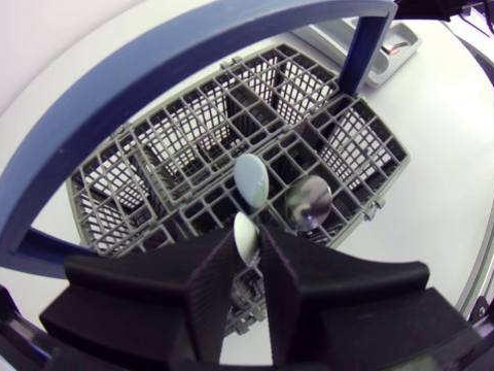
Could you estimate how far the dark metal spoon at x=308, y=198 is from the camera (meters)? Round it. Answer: 0.12 m
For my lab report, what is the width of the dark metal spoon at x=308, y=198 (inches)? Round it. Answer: 1 in
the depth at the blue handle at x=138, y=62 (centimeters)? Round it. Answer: 4 cm
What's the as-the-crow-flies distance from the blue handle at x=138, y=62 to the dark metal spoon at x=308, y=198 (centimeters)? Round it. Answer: 10 cm
